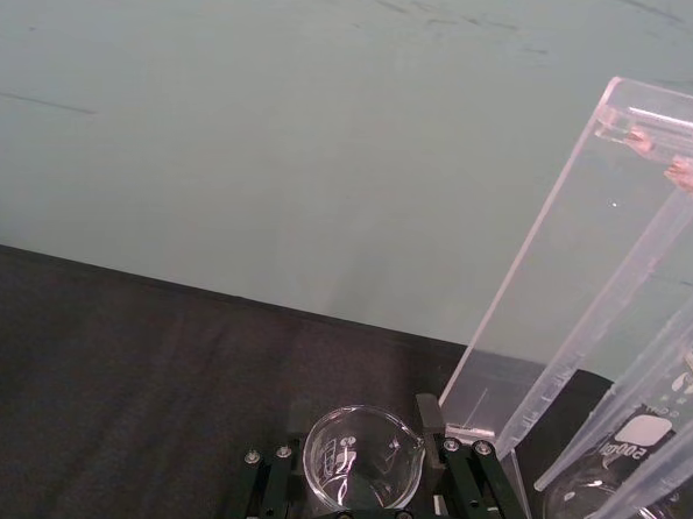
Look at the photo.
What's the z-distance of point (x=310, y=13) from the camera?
45.1 cm

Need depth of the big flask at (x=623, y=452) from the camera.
23.8 cm

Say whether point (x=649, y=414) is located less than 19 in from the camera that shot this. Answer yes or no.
yes

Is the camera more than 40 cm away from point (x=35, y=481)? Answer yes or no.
no

